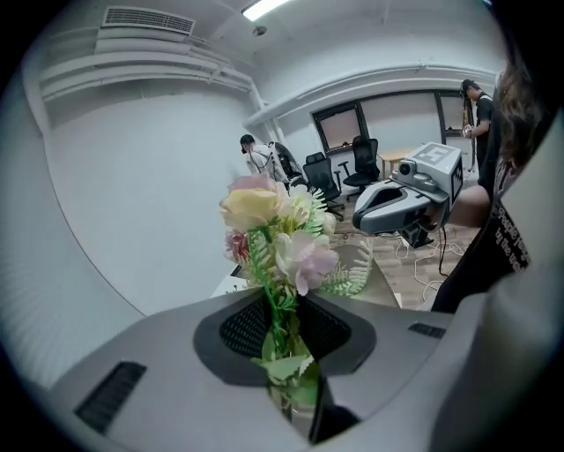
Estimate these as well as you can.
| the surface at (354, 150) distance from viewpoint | 2.09 m. |
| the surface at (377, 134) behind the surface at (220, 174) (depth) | 0.36 m. |
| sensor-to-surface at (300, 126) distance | 2.33 m. |
